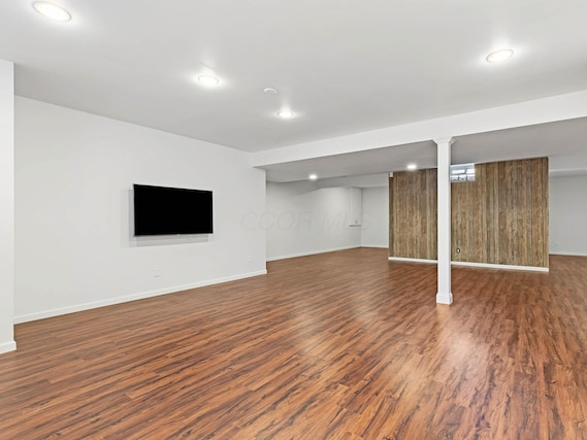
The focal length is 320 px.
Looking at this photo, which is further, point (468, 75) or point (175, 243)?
point (175, 243)

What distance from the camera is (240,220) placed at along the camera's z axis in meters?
6.77

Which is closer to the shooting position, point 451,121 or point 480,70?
point 480,70

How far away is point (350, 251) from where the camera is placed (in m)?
11.9

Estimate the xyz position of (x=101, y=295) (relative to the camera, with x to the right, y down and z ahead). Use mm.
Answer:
(-2722, 1071, 4671)

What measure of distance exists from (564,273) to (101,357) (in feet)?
27.6

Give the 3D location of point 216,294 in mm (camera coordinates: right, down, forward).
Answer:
(-1273, 1230, 5362)

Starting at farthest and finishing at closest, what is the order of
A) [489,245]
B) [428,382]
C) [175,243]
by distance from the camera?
[489,245] → [175,243] → [428,382]

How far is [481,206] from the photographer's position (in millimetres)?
7894

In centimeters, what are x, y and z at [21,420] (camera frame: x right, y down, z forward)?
(-167, 123, 203)

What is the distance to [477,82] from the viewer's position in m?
3.36

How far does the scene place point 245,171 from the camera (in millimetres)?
6888

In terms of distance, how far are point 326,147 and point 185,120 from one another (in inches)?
94.7

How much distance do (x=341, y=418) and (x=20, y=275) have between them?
162 inches

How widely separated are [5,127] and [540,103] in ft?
18.9

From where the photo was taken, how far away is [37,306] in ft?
13.4

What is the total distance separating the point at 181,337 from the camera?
134 inches

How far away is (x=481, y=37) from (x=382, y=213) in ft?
35.9

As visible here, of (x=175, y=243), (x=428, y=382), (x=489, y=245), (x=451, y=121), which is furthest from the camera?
(x=489, y=245)

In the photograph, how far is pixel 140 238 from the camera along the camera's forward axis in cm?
511

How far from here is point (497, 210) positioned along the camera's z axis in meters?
7.68

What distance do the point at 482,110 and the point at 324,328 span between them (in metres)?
3.49

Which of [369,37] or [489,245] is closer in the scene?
[369,37]
